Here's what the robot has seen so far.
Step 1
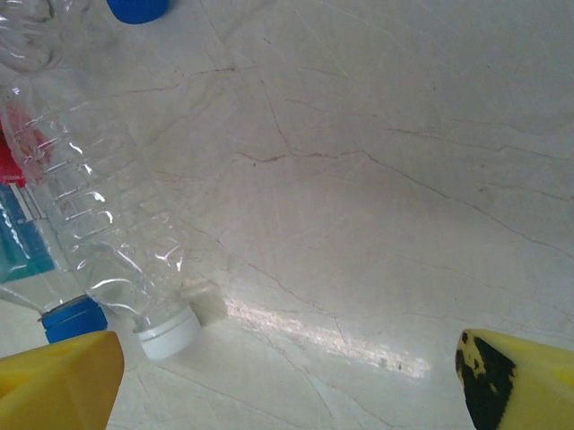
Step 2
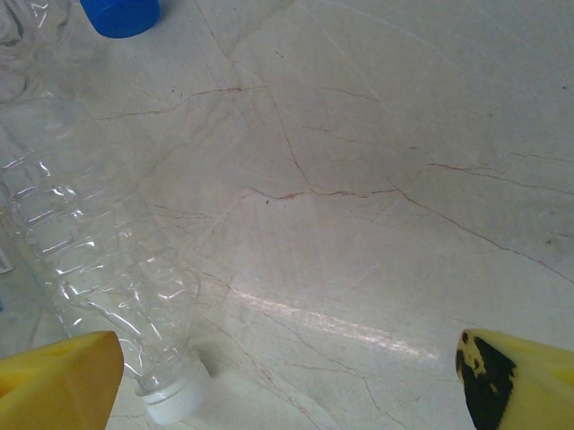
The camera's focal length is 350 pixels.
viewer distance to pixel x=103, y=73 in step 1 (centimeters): 21.6
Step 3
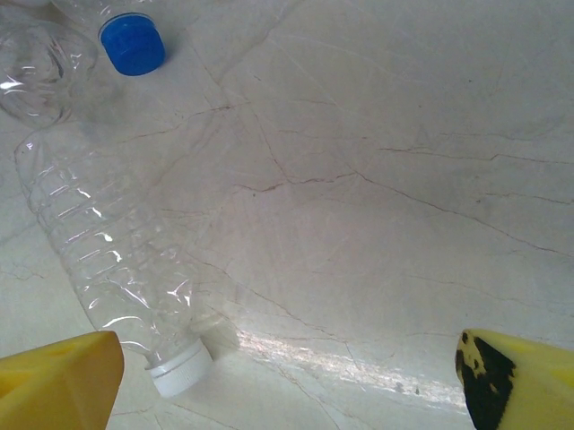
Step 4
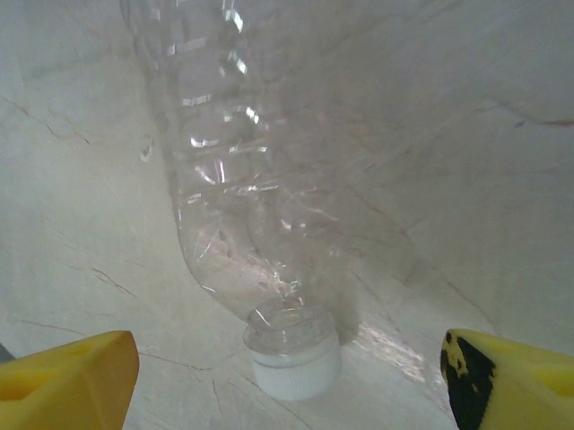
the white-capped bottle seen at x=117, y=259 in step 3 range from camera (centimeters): 18.2
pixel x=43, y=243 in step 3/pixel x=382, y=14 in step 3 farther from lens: pixel x=43, y=243 in step 3
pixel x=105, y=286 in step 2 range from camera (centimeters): 15.3
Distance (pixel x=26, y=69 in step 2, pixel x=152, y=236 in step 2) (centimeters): 9.3
